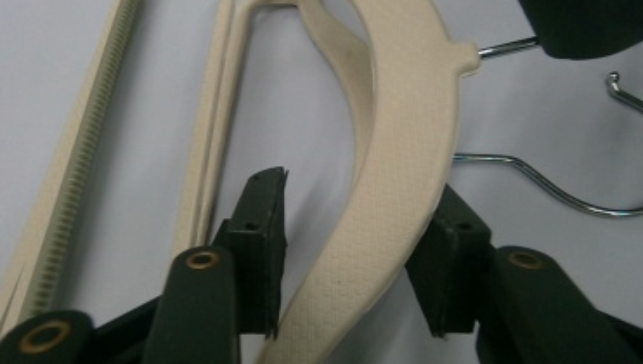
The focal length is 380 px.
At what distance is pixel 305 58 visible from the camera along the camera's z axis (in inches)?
5.83

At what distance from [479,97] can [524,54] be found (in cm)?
2.6

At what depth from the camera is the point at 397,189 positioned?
83 millimetres

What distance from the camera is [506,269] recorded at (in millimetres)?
66

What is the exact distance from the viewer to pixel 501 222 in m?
0.12

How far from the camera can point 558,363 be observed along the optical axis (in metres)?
0.05

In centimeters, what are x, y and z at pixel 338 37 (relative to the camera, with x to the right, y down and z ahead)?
(0.7, -5.6, 14.6)

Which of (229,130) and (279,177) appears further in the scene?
(229,130)

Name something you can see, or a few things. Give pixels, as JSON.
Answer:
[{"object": "hanger", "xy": [396, 143]}]

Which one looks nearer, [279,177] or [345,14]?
[279,177]

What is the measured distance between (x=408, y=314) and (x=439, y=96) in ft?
0.20

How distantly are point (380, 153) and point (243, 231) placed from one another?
0.04 meters

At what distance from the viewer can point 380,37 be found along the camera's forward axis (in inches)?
3.75

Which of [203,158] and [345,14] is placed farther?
[345,14]

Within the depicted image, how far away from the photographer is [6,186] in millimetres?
135

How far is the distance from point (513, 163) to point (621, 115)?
4.1cm

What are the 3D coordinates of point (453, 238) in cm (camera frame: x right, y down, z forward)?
(2.4, 1.0, 7.1)

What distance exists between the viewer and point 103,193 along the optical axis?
13.1cm
